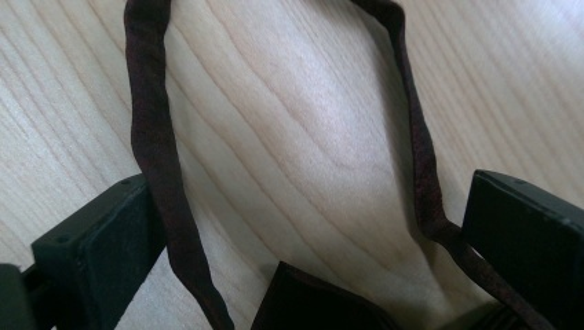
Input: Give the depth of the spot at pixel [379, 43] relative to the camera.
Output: 9.6 centimeters
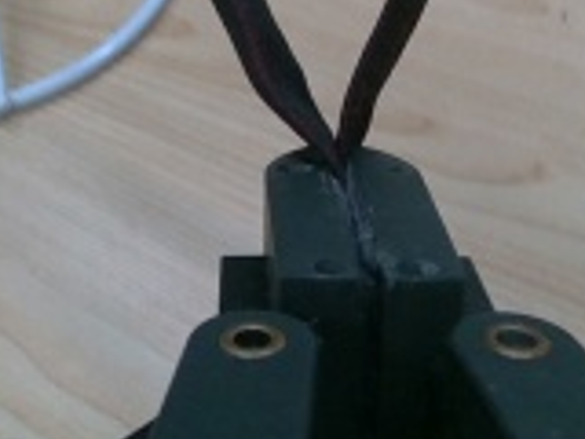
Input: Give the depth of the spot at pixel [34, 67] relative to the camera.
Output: 24.5 centimeters
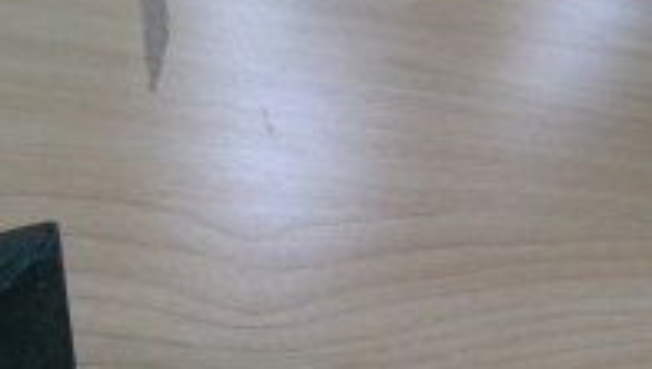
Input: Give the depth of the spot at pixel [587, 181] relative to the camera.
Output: 24.9 centimeters
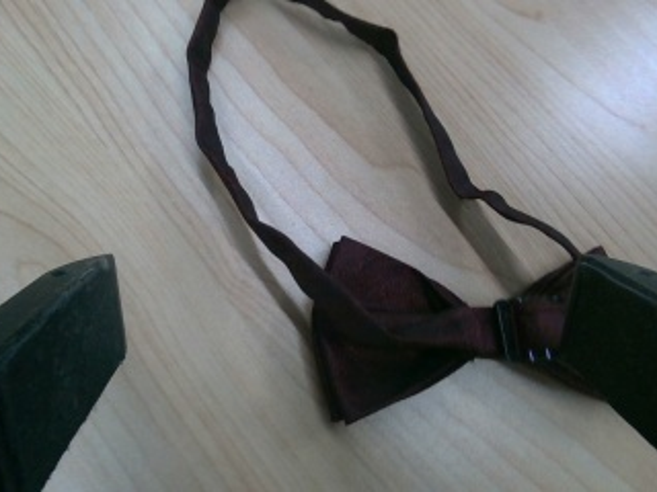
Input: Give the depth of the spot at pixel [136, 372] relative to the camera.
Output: 14.0 centimeters
